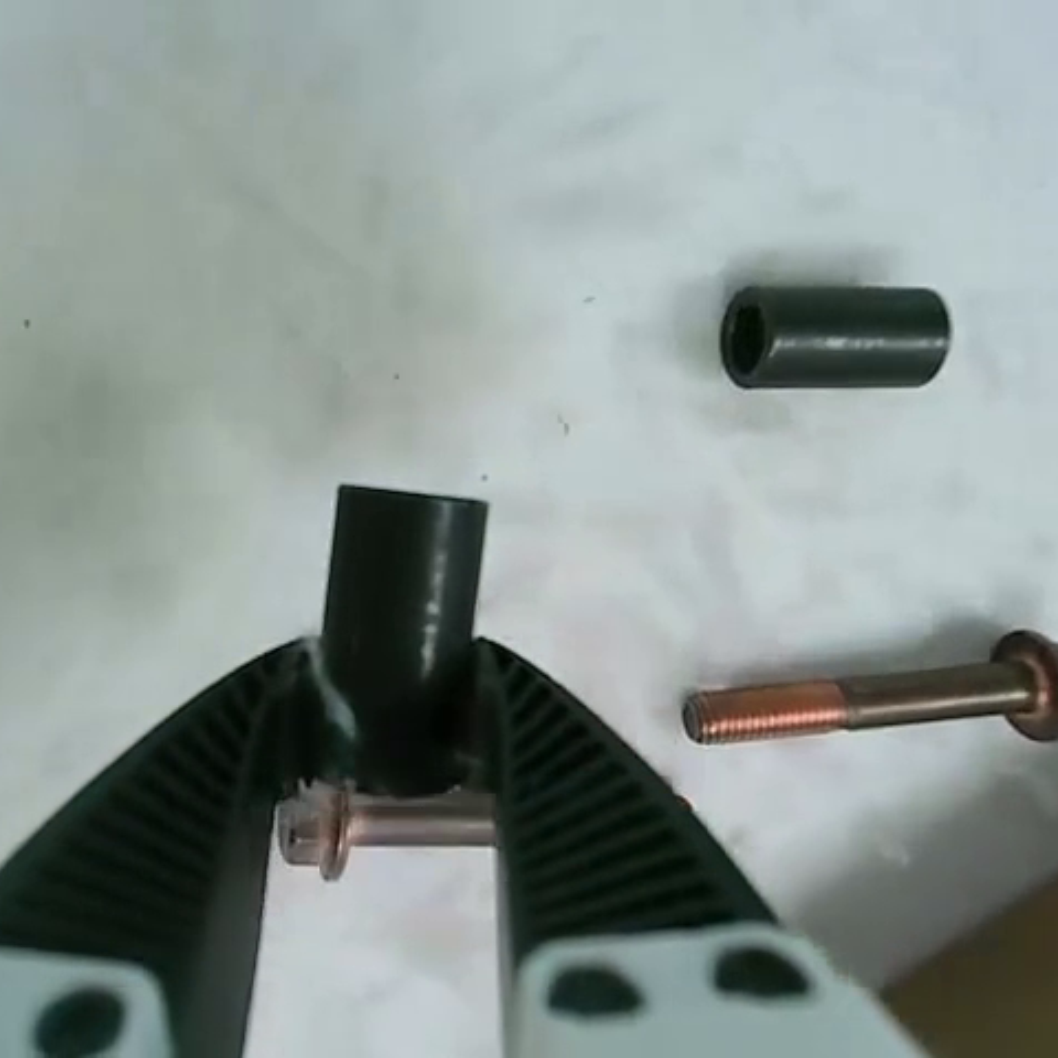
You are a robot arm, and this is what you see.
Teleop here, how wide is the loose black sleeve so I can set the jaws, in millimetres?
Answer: 16 mm.
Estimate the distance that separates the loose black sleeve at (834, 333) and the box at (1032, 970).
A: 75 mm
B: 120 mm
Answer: B
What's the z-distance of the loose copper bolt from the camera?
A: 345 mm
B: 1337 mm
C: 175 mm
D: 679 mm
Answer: C
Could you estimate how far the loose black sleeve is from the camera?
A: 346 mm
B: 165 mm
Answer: B
